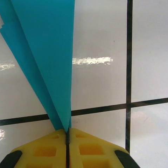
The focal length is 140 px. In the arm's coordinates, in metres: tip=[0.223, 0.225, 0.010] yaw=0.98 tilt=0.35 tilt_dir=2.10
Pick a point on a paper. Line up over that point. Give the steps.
Paper: pixel (47, 42)
Spot straight below the gripper: (66, 134)
Gap right in the image ≈ -0.012 m
Gap up in the image ≈ 0.061 m
Image right, in the arm's axes = (cos(yaw), sin(yaw)) = (cos(0.98), sin(0.98)) = (0.557, 0.830)
Image up, in the arm's axes = (-sin(yaw), cos(yaw)) = (-0.830, 0.557)
Move = gap right · image right + gap up · image up = -0.012 · (0.557, 0.830) + 0.061 · (-0.830, 0.557) = (-0.057, 0.024) m
New position = tip + move = (0.223, 0.225) + (-0.057, 0.024) = (0.166, 0.249) m
Distance to move = √((-0.057)² + 0.024²) = 0.062 m
Already lined up (within 0.02 m)? 0.062 ≥ 0.02, so no
